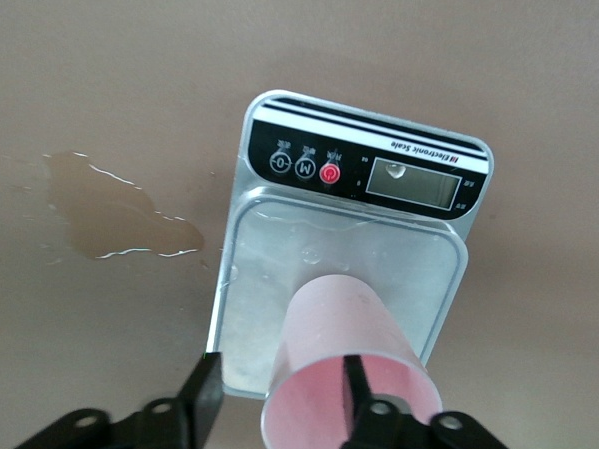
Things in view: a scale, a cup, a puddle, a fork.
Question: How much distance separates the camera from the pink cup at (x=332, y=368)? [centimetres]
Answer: 20.9

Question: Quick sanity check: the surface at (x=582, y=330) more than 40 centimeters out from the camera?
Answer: no

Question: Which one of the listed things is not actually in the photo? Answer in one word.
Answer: Fork

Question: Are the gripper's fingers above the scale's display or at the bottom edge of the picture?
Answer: At the bottom edge

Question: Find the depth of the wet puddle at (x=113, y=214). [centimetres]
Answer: 25.2

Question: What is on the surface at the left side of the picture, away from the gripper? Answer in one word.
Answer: Liquid

